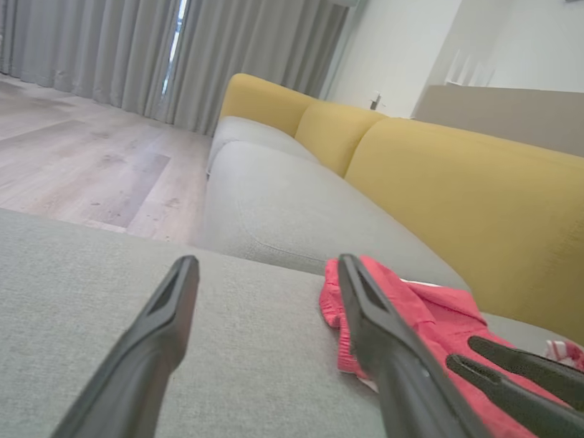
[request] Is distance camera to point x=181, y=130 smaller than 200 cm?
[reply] no
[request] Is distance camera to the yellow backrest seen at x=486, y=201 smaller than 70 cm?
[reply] no
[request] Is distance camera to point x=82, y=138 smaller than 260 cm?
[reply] yes
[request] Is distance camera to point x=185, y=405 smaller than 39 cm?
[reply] yes
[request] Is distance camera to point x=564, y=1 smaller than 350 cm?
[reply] yes
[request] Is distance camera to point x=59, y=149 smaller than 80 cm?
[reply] no
